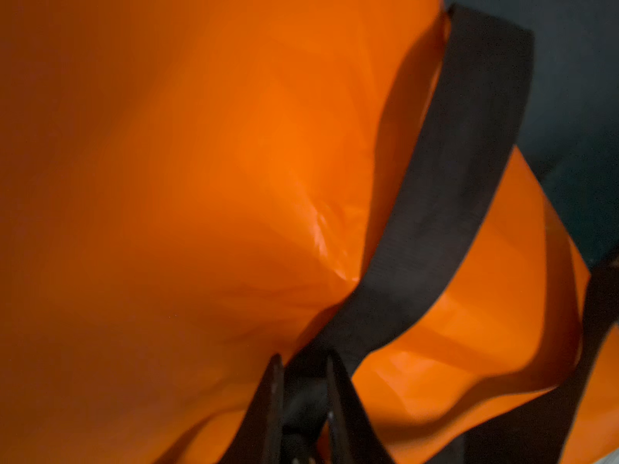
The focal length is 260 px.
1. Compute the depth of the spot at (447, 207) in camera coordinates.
Close to 8.4cm.
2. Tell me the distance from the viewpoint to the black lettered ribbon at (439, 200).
Around 8.3cm.
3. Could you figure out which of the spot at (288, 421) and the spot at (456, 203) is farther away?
Probably the spot at (288, 421).
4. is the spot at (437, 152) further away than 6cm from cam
Yes
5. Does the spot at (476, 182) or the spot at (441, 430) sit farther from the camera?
The spot at (441, 430).
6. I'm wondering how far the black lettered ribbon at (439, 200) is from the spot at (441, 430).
That's roughly 10.0cm.
